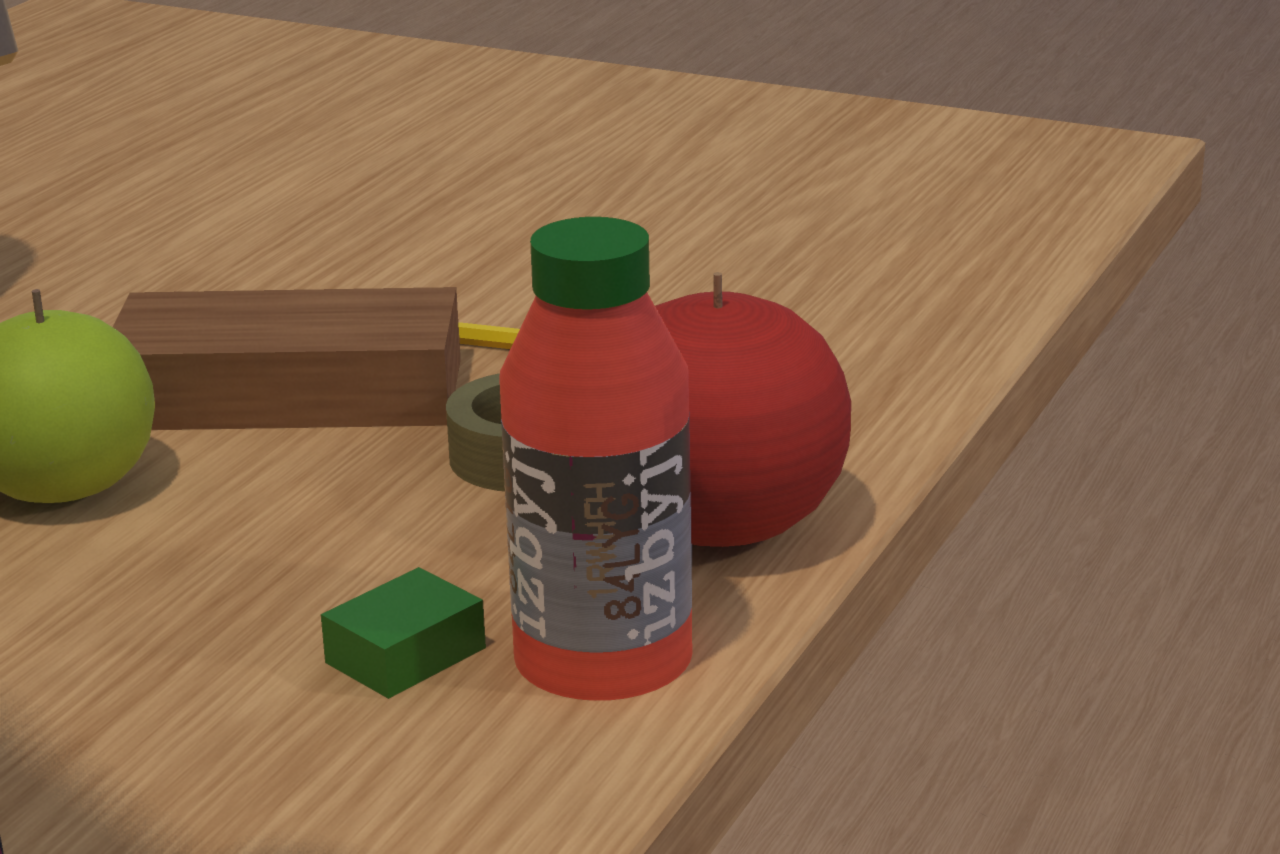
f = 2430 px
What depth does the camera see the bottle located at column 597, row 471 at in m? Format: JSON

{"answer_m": 0.614}

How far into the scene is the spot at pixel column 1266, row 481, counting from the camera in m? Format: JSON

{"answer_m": 2.611}

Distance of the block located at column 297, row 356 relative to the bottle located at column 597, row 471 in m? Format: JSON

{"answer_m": 0.200}

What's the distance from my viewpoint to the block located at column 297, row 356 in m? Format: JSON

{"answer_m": 0.784}

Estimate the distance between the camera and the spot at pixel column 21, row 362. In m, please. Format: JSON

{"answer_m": 0.720}

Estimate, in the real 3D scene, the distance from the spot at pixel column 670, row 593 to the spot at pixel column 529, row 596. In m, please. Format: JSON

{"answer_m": 0.037}

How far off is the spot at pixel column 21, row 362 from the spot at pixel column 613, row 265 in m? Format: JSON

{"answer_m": 0.215}

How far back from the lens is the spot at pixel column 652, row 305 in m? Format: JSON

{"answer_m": 0.619}

